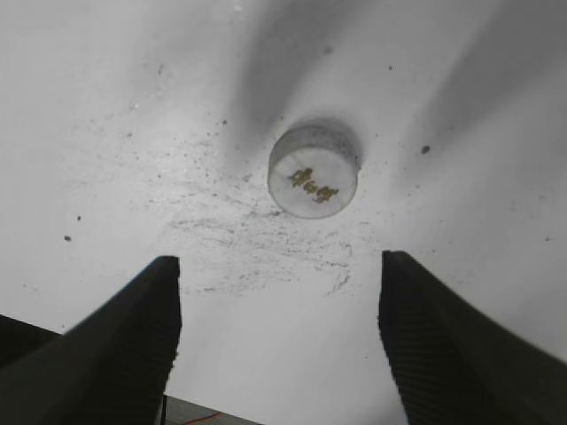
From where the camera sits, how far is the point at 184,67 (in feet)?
0.422

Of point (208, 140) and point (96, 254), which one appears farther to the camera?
point (96, 254)

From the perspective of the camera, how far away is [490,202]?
148mm

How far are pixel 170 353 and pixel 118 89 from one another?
0.261ft

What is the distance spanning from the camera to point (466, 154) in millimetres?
138

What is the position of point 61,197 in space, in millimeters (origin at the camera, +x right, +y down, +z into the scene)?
(-82, 0, 161)

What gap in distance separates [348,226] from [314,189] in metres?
0.030

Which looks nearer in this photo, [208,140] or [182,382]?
[208,140]

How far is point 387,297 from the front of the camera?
113 mm

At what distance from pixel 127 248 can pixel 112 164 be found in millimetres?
40

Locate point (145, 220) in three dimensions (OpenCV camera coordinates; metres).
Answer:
(-0.053, 0.009, 0.165)

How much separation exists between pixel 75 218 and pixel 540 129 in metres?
0.162

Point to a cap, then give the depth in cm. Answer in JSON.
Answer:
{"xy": [314, 176], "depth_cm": 13.3}

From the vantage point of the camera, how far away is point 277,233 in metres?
0.164

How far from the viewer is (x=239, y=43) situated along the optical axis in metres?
0.123

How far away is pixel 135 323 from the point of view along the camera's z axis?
0.286ft

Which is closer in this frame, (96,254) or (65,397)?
(65,397)

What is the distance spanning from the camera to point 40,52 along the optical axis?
0.426 feet
